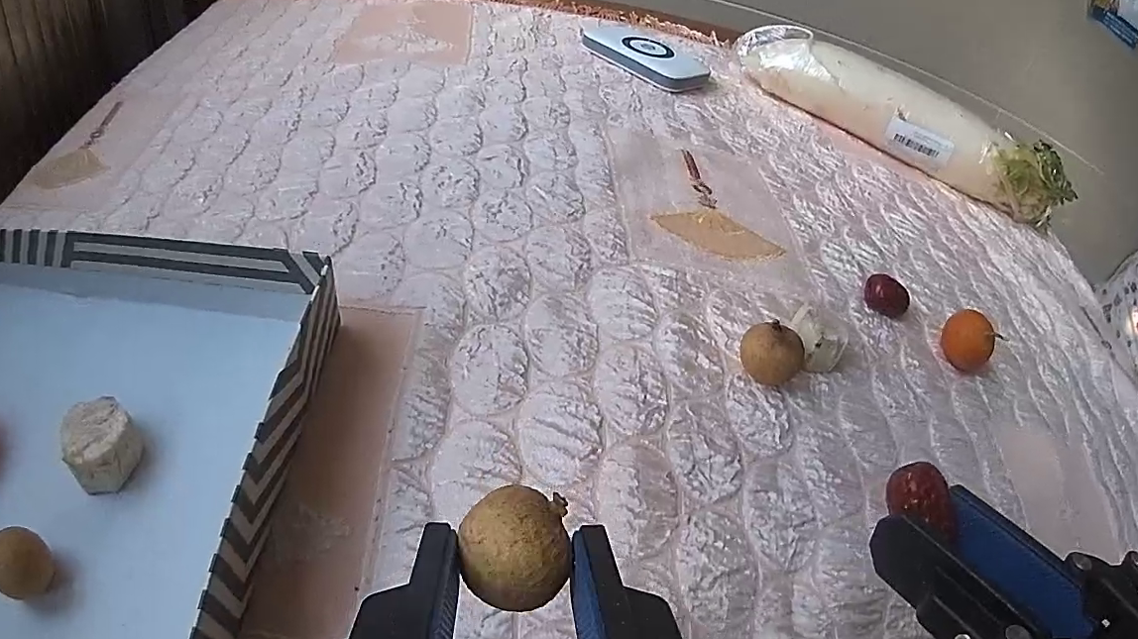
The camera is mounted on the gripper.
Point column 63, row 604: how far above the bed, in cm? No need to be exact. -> ~0 centimeters.
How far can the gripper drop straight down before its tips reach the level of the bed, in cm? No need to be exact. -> ~5 centimeters.
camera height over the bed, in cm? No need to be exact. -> ~18 centimeters.
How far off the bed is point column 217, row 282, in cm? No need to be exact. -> ~2 centimeters.
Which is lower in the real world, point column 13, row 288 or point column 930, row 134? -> Point column 13, row 288.
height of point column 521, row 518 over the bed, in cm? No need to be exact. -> ~8 centimeters.
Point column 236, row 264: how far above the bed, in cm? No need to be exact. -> ~3 centimeters.
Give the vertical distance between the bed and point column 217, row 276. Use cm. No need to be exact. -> ~2 centimeters.
